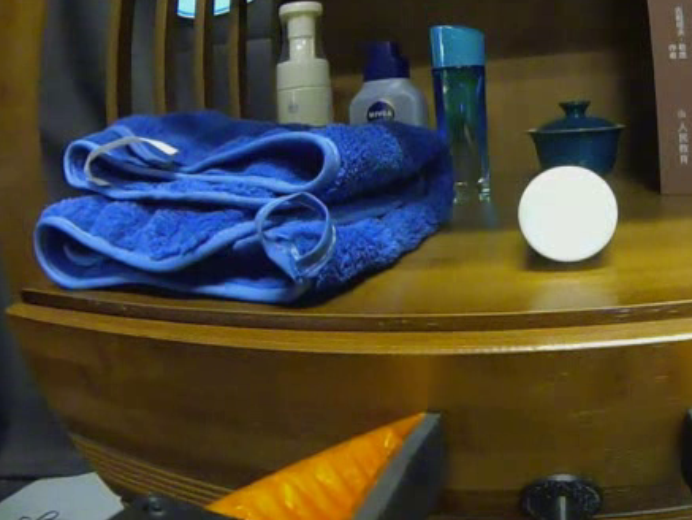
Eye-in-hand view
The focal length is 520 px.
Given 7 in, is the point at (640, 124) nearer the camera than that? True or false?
false
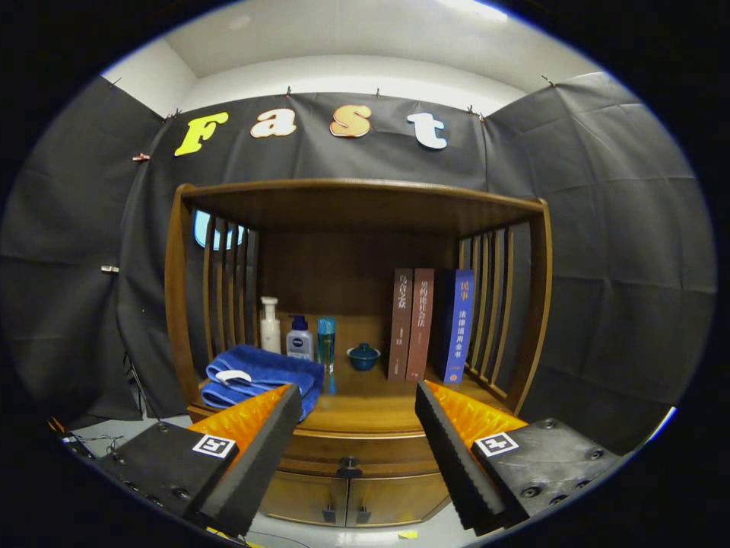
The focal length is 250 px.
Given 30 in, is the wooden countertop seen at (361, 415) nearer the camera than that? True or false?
true
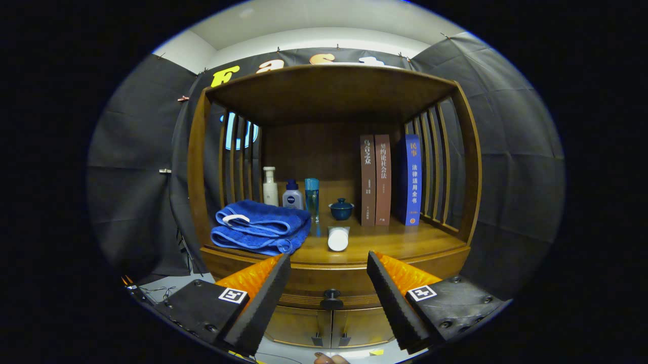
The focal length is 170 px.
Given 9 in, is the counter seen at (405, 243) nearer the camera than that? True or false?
false
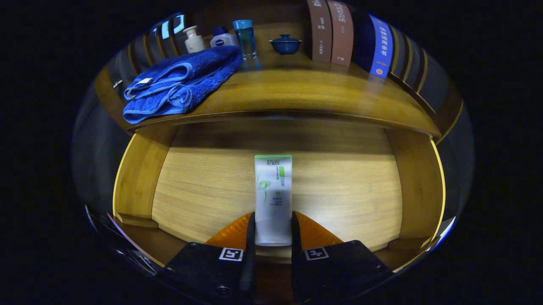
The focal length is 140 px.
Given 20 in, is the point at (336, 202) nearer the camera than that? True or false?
true
